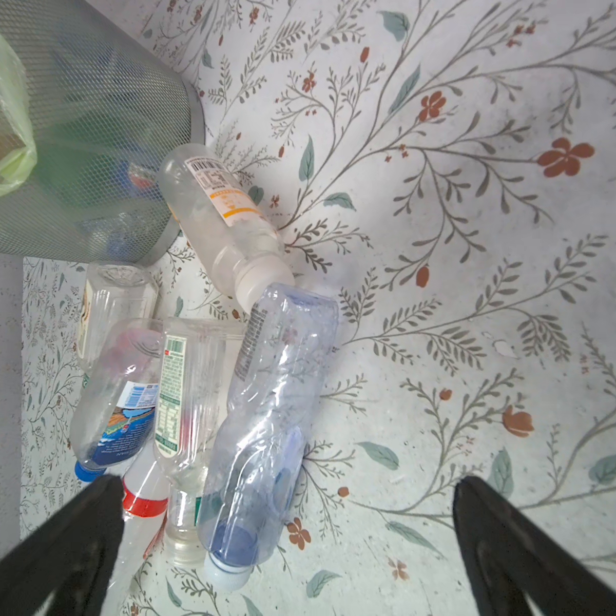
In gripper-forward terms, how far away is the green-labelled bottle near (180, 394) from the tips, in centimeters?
11.8 cm
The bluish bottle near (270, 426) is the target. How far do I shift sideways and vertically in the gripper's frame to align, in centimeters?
left by 1.0 cm; down by 6.0 cm
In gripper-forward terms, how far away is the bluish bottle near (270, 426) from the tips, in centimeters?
8.2 cm
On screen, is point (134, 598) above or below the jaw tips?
below
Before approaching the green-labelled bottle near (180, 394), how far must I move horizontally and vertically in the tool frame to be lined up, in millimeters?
left by 71 mm; down by 68 mm
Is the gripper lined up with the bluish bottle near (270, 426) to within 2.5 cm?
no
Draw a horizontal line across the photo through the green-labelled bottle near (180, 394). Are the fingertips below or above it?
below
